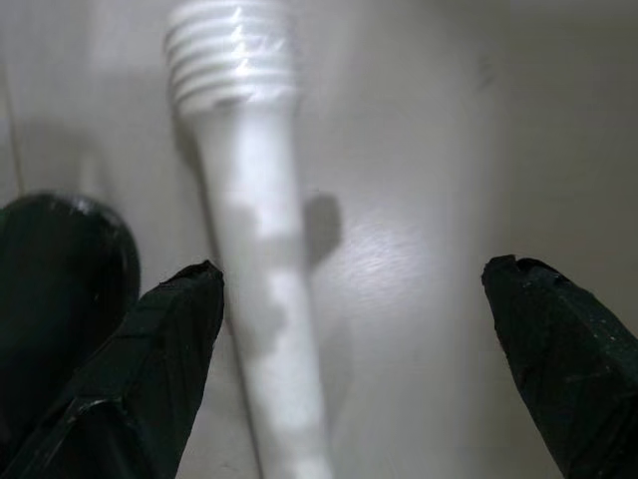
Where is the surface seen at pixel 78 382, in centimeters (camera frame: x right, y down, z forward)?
(-3.8, 2.2, 6.4)

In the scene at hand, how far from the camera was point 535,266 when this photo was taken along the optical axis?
0.09m

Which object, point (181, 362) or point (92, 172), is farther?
point (92, 172)

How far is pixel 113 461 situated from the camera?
61 millimetres

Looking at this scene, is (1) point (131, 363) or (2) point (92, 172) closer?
(1) point (131, 363)

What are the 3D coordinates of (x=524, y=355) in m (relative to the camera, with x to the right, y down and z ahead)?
(0.042, 0.024, 0.083)

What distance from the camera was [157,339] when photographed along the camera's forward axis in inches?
2.66

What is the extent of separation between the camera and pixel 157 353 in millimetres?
67

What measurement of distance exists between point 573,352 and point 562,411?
12 millimetres

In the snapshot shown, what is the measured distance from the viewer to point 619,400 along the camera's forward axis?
6.2 cm

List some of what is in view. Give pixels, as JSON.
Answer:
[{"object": "white table leg", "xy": [255, 248]}]

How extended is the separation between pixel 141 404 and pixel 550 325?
0.235 feet

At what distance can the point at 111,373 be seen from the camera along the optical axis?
0.06m

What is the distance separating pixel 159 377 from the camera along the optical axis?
67 millimetres

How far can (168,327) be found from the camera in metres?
0.07
